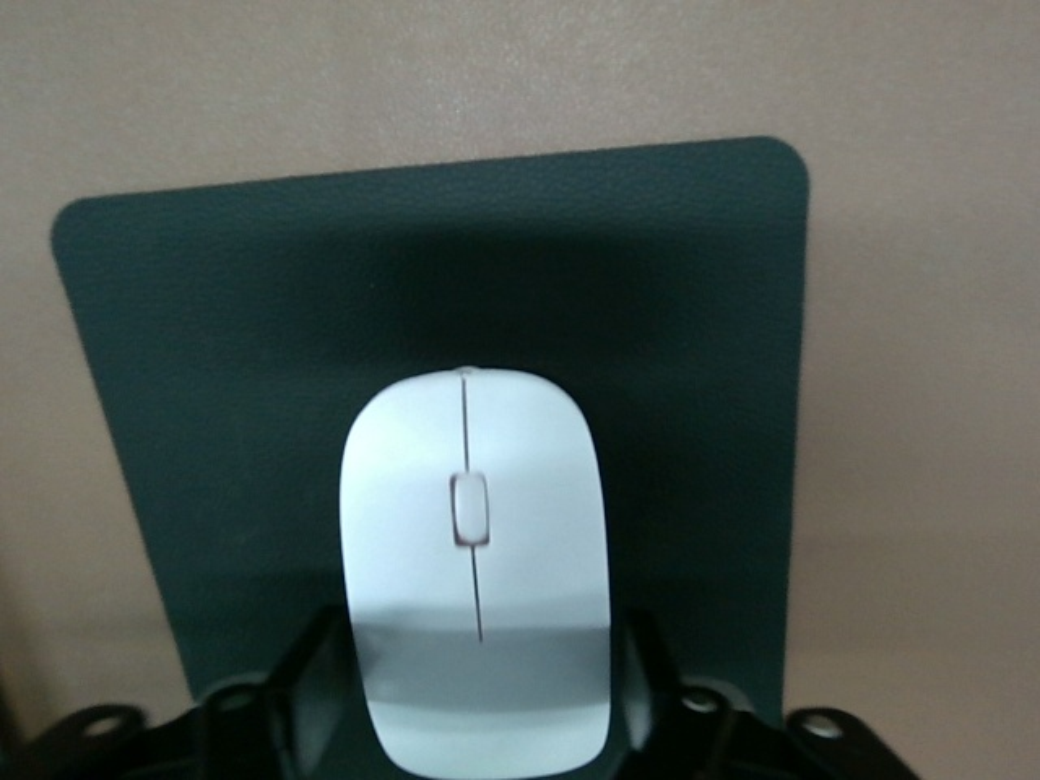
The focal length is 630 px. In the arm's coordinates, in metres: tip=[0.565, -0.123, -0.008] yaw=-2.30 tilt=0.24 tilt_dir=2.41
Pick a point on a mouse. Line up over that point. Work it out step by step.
Mouse: pixel (473, 538)
Going straight down, the gripper lands at: (485, 635)
Error right in the picture ≈ 0.000 m
Error up in the picture ≈ 0.038 m
Picture right, in the arm's axes = (cos(yaw), sin(yaw)) = (cos(-2.30), sin(-2.30)) = (-0.666, -0.746)
Picture up, in the arm's axes = (-sin(yaw), cos(yaw)) = (0.746, -0.666)
Move = error right × picture right + error up × picture up = 0.000 × (-0.666, -0.746) + 0.038 × (0.746, -0.666) = (0.028, -0.025) m
Target = tip + move = (0.565, -0.123) + (0.028, -0.025) = (0.593, -0.148) m
Length of the move = √(0.028² + (-0.025)²) = 0.038 m
Already lined up (within 0.02 m)? 0.038 ≥ 0.02, so no
